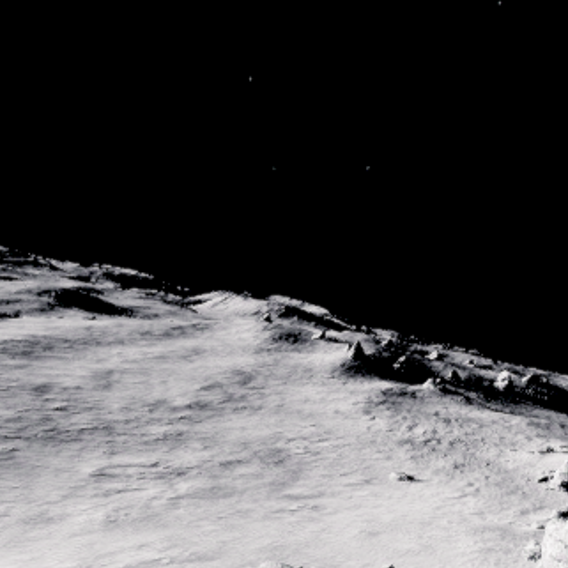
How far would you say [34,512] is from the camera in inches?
950

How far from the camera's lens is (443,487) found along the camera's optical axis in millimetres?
35798

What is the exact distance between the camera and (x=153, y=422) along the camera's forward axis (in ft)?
161

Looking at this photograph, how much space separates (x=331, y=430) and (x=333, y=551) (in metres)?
33.8

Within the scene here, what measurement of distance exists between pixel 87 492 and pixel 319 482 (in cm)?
1506

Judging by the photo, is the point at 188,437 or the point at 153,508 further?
the point at 188,437

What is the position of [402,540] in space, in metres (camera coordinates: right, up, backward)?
(4.73, -10.39, -21.29)

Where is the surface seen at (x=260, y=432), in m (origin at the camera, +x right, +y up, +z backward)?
(-2.13, -14.10, -50.15)

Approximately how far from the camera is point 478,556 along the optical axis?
18.6m

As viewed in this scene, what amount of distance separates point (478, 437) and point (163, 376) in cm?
3982

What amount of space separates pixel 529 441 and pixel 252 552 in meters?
42.3

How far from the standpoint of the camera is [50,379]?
6090 centimetres

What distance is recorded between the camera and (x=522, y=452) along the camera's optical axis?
46816mm

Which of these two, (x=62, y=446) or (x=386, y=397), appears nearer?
(x=62, y=446)

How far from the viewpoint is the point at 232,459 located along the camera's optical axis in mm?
41225

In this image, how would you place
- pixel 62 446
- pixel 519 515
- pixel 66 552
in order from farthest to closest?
pixel 62 446 > pixel 519 515 > pixel 66 552

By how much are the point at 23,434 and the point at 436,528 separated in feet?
93.7

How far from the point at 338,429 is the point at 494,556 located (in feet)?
116

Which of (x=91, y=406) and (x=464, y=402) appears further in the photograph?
(x=464, y=402)

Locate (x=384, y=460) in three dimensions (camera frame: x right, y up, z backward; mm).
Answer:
(7973, -14420, -43322)

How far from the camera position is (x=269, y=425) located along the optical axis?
2081 inches

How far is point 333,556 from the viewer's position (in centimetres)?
1875

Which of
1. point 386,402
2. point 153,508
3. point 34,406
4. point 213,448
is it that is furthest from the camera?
point 386,402
